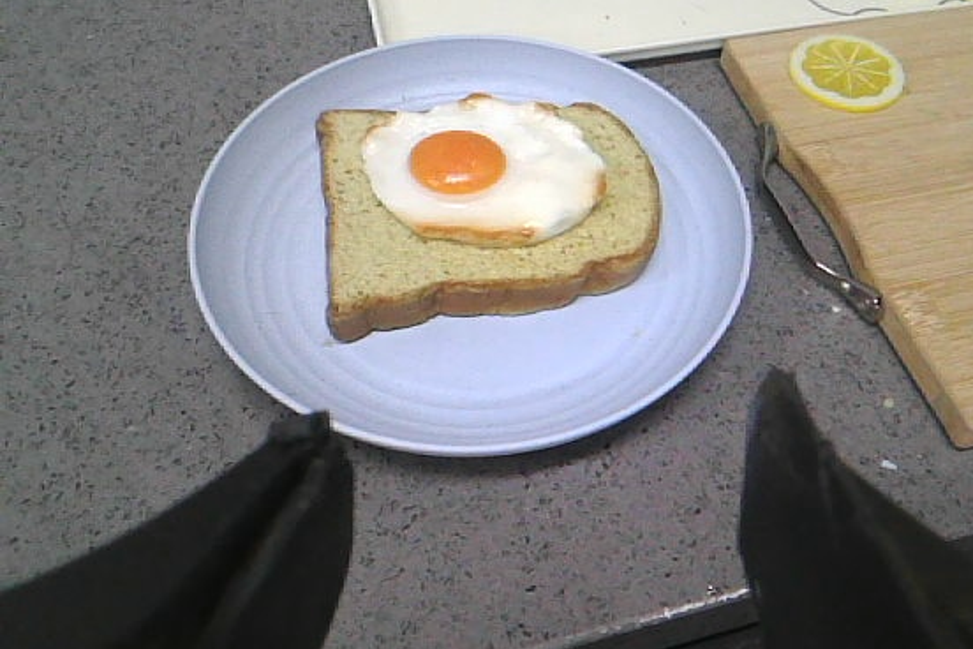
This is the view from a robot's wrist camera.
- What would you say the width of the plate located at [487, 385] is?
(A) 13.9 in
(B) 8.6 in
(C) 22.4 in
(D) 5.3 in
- B
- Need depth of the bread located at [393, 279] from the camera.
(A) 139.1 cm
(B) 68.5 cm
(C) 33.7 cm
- C
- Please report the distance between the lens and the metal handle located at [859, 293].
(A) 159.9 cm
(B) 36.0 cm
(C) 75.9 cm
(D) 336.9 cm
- B
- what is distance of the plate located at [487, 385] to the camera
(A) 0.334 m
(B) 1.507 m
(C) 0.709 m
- A
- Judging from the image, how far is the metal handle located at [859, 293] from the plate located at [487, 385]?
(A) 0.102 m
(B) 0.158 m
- B
